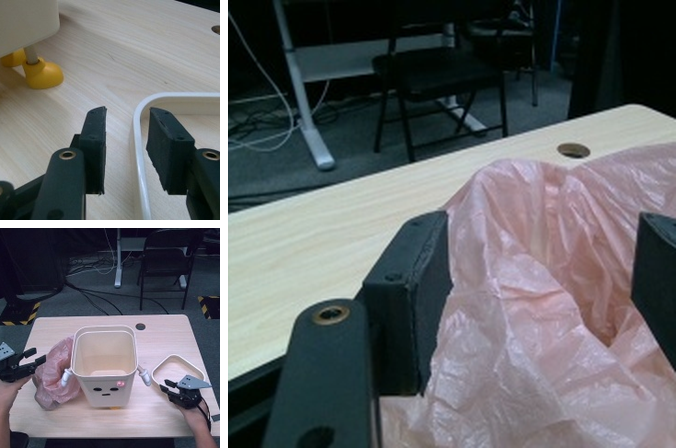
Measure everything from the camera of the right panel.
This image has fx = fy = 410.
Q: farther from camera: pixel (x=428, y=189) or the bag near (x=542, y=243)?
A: pixel (x=428, y=189)
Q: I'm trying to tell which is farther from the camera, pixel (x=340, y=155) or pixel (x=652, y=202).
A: pixel (x=340, y=155)
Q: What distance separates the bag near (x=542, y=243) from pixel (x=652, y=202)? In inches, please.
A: 2.9 inches
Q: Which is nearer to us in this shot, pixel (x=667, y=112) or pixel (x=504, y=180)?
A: pixel (x=504, y=180)
